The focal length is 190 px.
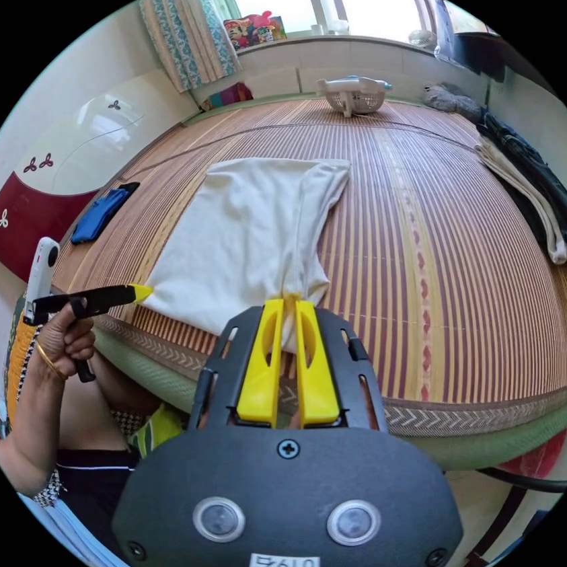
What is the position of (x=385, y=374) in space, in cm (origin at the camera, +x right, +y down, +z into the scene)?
(14.0, 12.1, 21.7)

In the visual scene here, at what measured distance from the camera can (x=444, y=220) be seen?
1.039 feet

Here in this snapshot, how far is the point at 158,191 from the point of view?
2.194 feet

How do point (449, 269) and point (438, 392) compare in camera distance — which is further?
point (449, 269)

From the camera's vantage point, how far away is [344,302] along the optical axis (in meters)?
0.28

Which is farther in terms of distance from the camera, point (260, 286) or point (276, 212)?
point (276, 212)

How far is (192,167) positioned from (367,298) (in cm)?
86.6

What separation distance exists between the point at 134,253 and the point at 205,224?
0.27m

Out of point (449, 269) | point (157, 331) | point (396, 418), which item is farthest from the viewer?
point (157, 331)

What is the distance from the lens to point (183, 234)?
1.444 feet

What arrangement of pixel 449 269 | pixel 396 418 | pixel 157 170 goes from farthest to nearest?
pixel 157 170
pixel 449 269
pixel 396 418

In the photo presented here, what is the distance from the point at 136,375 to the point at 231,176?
1.865 feet

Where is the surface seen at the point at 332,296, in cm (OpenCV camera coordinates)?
(7.8, 2.0, 29.3)

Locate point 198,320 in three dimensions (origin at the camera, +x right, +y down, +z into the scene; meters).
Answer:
(-0.151, 0.063, 0.310)

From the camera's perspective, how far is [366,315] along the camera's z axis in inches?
10.50

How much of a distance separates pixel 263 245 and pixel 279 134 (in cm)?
66.8

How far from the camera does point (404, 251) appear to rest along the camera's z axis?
0.997 ft

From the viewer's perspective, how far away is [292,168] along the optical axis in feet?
1.48

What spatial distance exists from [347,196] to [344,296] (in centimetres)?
25.3

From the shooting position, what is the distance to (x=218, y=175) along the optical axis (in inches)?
19.13

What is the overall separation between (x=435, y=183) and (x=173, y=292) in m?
0.71

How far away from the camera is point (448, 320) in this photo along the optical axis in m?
0.23

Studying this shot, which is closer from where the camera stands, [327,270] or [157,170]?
[327,270]
